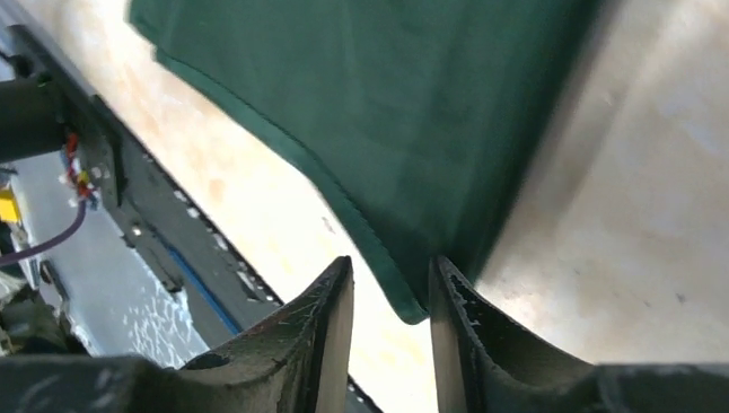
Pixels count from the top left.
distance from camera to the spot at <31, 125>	0.402 m
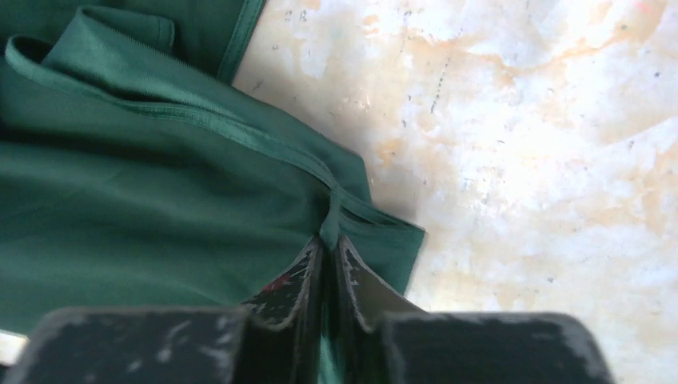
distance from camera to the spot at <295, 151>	0.157 m
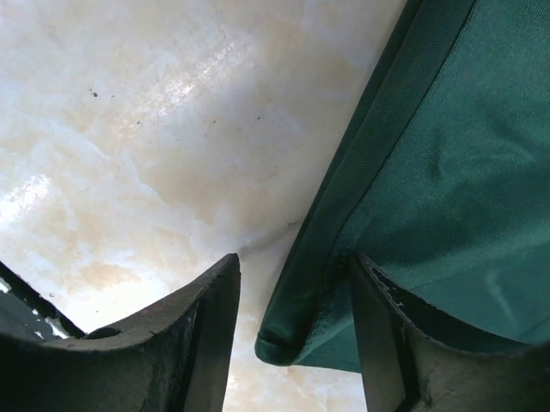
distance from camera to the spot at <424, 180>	0.137 m
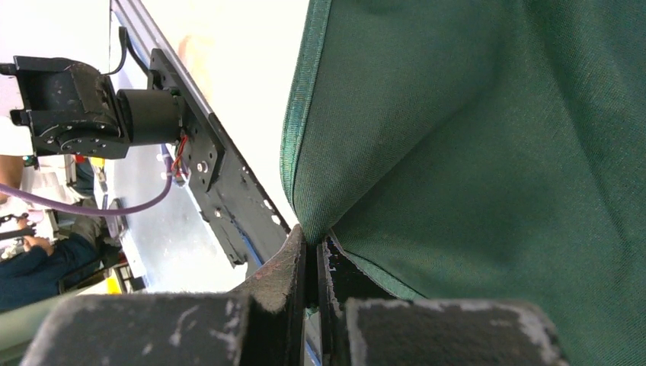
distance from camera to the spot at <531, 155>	0.141 m
